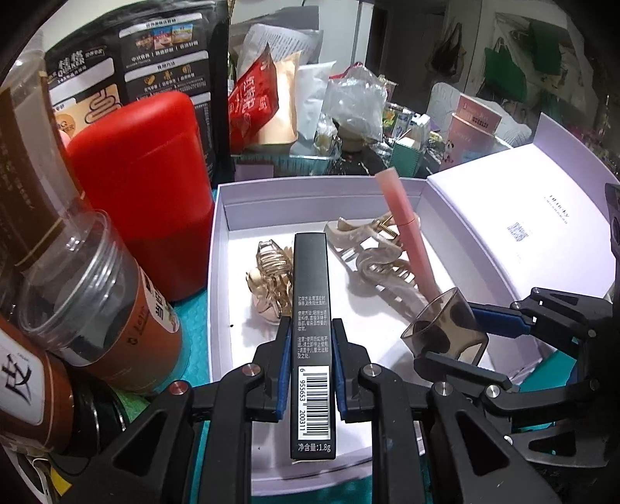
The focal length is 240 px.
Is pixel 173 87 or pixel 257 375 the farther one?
pixel 173 87

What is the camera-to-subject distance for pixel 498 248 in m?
0.162

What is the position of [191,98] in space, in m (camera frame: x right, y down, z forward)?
(-0.115, -0.162, 0.172)

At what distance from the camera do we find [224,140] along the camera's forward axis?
238mm

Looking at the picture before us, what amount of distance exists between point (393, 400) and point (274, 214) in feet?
0.651

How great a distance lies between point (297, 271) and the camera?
121 millimetres

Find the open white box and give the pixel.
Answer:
(217, 295)

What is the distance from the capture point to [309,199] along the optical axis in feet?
0.736

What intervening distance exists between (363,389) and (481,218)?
0.202m

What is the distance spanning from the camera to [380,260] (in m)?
0.184

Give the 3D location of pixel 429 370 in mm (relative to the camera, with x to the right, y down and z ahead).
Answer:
(64, 57, 104)

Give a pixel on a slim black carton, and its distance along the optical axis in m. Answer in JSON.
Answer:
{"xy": [312, 310], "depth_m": 0.108}

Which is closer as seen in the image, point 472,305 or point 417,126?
point 472,305

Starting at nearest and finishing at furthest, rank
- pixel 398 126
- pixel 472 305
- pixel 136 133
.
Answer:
pixel 136 133, pixel 472 305, pixel 398 126

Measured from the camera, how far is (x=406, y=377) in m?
0.153

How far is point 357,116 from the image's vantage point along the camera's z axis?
277mm

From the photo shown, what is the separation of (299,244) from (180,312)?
0.124 meters

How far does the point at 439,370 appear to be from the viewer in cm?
9.9

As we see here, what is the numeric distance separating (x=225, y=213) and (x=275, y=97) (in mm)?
139
